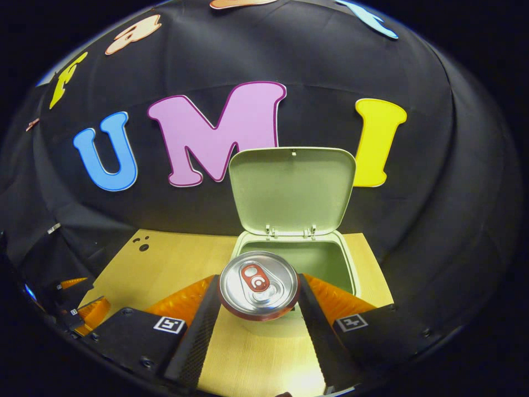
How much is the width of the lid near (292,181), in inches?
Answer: About 7.6 inches
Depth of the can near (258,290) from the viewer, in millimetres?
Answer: About 118 millimetres
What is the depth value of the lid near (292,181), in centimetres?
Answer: About 26.6 centimetres
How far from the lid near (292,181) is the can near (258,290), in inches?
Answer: About 7.6 inches
